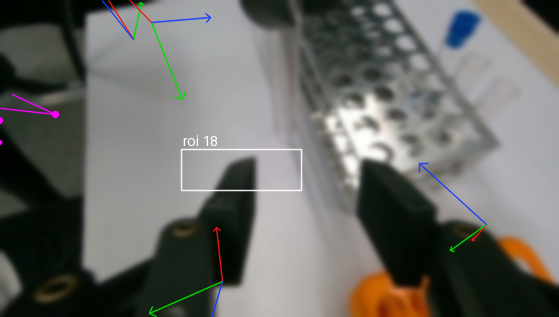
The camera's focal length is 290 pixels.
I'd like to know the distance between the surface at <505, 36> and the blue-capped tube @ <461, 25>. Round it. Straight line: 0.24 m.
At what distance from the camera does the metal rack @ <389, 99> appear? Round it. That's 0.22 m.
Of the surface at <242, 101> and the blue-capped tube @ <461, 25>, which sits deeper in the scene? It's the surface at <242, 101>.
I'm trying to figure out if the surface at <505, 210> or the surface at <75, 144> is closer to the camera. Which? Going with the surface at <505, 210>.
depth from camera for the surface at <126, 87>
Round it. Around 0.32 m.
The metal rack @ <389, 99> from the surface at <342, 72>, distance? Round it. About 0.04 m.
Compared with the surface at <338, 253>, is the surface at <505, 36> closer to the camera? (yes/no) No
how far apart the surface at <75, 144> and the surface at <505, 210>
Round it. About 1.29 m apart.
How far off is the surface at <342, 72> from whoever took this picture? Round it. The depth is 0.23 m.
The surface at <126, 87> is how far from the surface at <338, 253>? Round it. The distance is about 0.29 m.
